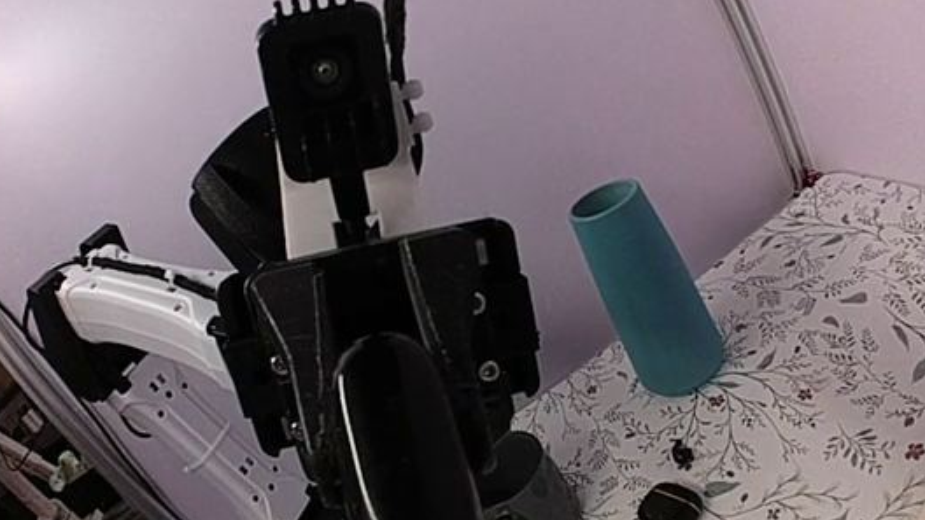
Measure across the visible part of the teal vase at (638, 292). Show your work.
True size ≈ 8.3 cm
Edges: (607, 308), (685, 269)
Size in the image = √((685 − 607)² + (308 − 269)²) = 87 px
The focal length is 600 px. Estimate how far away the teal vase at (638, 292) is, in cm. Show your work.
Depth = focal length × true size / size in the image = 600 × 8.3 / 87 = 57.2 cm
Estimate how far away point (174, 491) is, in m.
0.670
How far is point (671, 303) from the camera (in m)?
0.544
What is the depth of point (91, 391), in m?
0.393
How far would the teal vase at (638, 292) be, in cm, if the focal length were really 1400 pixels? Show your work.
Depth = focal length × true size / size in the image = 1400 × 8.3 / 87 = 133.6 cm
